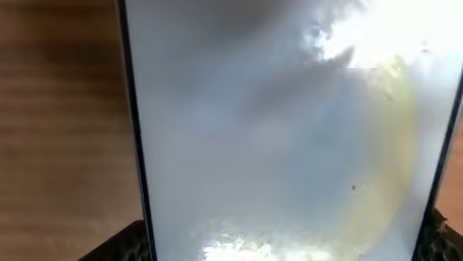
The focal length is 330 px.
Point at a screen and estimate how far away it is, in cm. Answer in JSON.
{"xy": [301, 121], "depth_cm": 7.3}
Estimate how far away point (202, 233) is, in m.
0.083
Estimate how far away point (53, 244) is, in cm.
12.5
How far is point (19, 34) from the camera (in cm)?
8.1
